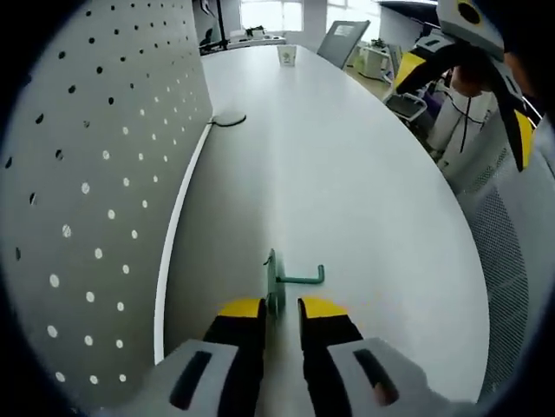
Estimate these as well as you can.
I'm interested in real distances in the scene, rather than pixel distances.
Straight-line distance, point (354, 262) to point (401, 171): 0.144 m.
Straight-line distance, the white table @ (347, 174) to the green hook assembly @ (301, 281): 0.125 m.
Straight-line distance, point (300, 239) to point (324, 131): 0.167 m.
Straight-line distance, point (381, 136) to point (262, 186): 0.205 m.
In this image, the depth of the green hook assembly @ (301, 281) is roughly 0.127 m.
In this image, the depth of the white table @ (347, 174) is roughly 0.189 m.
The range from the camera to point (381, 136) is 0.235 m.
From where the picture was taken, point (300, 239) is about 0.149 m away.
